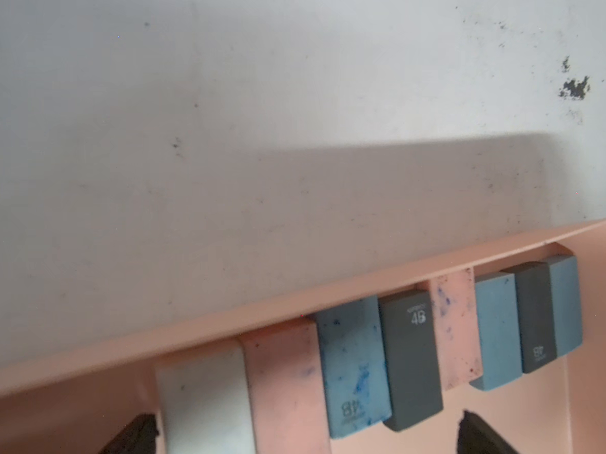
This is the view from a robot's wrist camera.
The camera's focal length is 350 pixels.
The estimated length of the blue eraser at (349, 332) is 0.041 m.
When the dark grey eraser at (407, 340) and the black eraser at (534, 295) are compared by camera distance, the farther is the black eraser.
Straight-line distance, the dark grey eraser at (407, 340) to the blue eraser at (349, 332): 0.026 m.
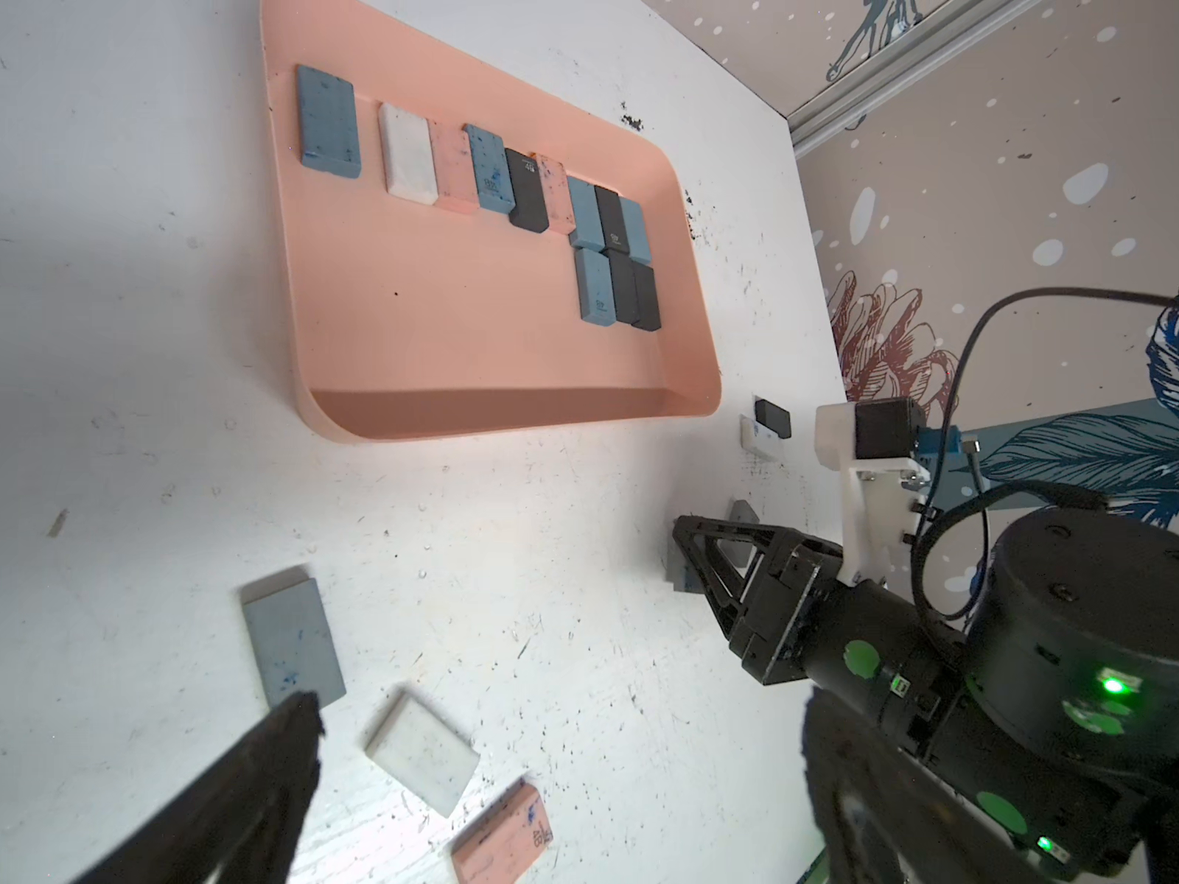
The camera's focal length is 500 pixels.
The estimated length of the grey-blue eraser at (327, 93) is 0.046 m.
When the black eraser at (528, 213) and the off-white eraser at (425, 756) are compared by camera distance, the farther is the black eraser.
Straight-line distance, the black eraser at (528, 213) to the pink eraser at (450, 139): 0.056 m.
